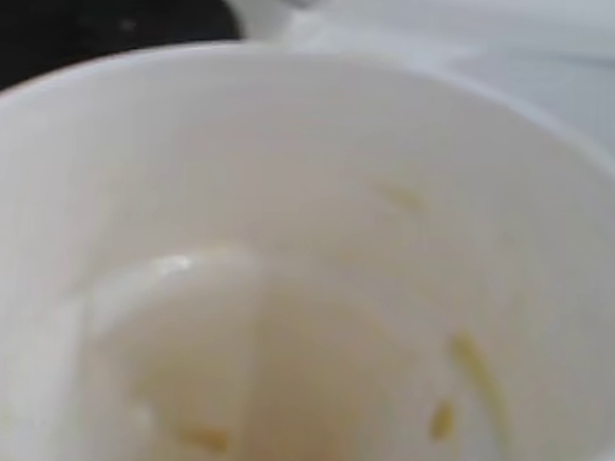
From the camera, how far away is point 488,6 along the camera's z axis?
439 millimetres

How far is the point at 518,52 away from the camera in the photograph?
39.3cm

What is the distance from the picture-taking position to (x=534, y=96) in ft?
1.165

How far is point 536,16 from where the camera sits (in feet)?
1.410

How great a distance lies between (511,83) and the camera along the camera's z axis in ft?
1.195

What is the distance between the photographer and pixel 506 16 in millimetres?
429
